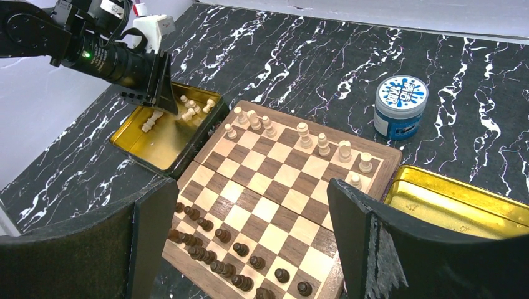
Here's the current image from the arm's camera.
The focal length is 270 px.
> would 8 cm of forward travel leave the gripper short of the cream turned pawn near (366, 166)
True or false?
true
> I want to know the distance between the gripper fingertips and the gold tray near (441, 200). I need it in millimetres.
approximately 301 mm
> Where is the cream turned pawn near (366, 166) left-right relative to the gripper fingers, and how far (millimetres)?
right 142 mm
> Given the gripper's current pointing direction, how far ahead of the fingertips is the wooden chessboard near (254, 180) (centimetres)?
approximately 14.5 cm
